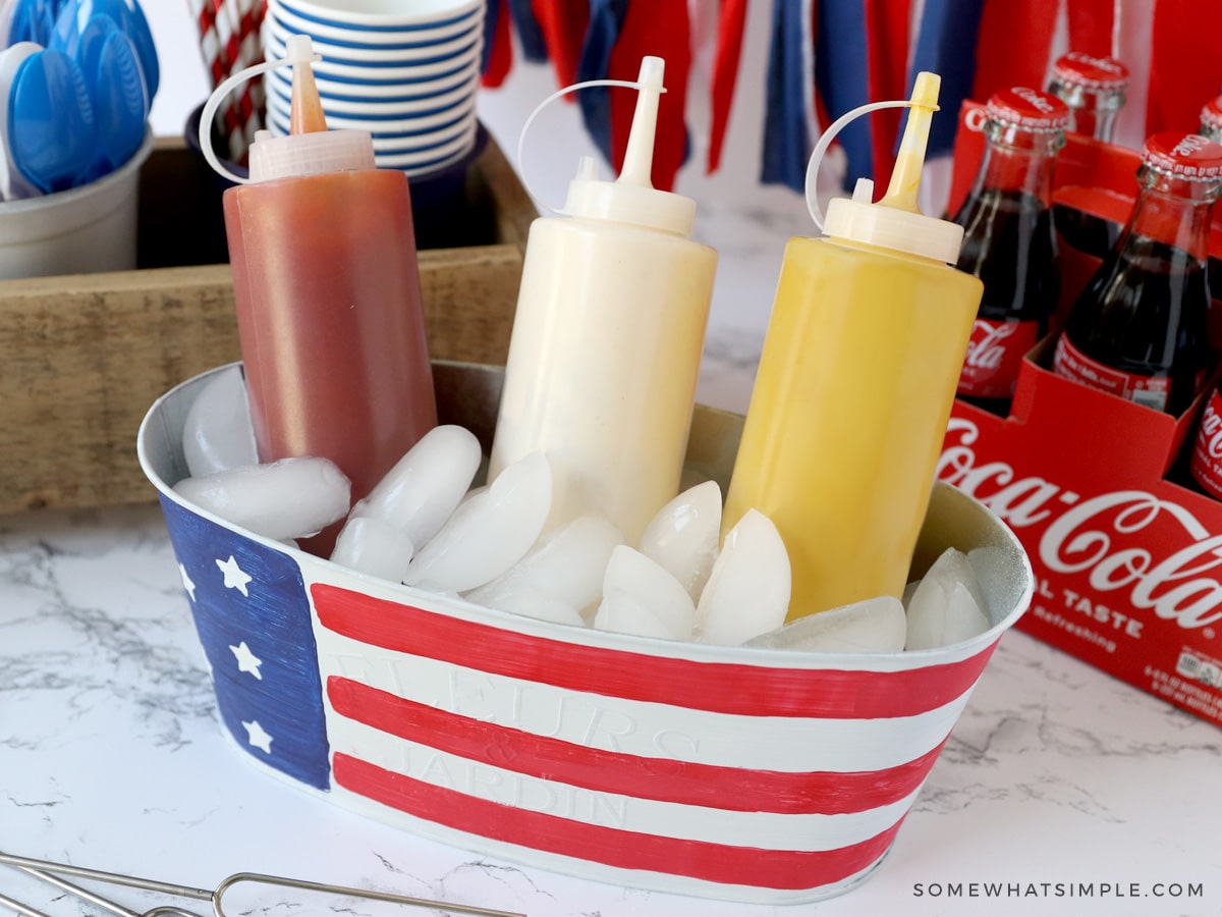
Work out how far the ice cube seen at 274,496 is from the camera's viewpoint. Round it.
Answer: 48 cm
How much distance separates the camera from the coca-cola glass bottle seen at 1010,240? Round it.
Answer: 61 cm
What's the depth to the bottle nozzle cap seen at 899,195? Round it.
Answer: 47 cm
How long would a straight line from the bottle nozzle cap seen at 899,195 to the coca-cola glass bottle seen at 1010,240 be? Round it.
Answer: 15 cm
